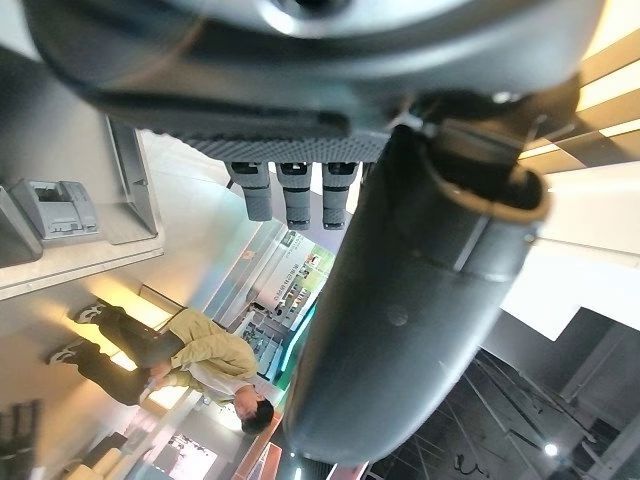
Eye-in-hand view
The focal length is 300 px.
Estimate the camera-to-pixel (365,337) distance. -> about 6.6 cm
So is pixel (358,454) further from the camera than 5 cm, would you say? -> yes
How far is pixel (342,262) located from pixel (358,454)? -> about 5.7 cm
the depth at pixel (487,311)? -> about 6.4 cm
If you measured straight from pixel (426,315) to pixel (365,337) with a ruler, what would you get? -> about 1.4 cm
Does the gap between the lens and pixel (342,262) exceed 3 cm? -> yes
